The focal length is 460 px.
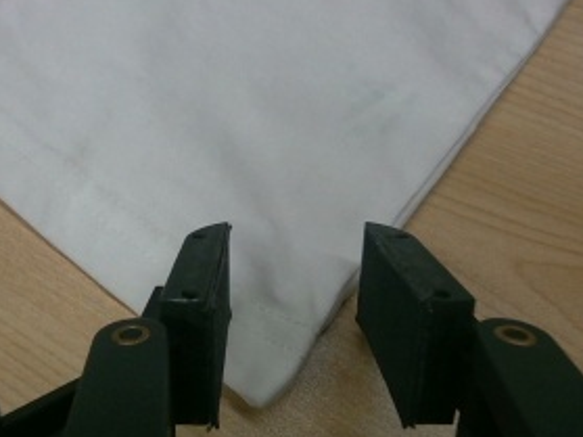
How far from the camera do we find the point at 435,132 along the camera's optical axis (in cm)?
14.4

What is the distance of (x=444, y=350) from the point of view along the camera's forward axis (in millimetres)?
71

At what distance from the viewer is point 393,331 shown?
8.0 centimetres

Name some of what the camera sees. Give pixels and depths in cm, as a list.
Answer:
- T-shirt (214, 95): 14.5 cm

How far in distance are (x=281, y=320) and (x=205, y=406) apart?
45 mm

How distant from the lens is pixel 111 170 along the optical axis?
13.0cm

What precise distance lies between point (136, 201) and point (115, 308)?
0.031m

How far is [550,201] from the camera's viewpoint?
0.447ft

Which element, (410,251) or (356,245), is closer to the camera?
(410,251)

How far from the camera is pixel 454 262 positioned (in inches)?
4.96

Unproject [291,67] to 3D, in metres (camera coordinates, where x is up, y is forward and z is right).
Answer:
(0.050, 0.152, 0.000)

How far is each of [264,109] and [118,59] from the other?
2.08 inches

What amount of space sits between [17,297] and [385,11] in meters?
0.151

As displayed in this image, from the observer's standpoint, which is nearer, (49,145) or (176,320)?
(176,320)

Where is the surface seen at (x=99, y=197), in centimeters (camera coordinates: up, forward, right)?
(0.6, 12.5, -5.5)

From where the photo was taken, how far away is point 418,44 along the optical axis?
6.30 inches

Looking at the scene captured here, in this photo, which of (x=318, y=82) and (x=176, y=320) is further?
(x=318, y=82)

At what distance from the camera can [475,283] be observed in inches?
4.86
